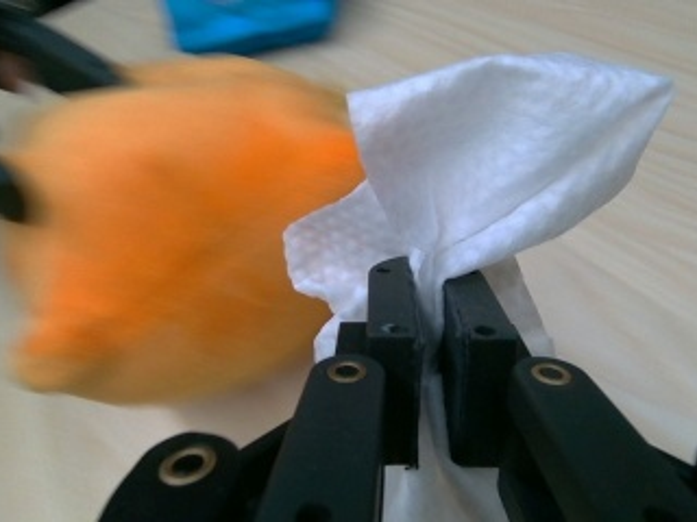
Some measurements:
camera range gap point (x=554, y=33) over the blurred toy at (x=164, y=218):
15.5 cm
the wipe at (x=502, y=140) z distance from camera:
9.3 cm
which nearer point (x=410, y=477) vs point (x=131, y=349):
point (x=410, y=477)
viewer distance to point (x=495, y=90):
9.0 cm
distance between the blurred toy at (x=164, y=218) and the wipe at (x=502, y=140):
8.9 cm
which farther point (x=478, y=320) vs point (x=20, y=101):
point (x=20, y=101)
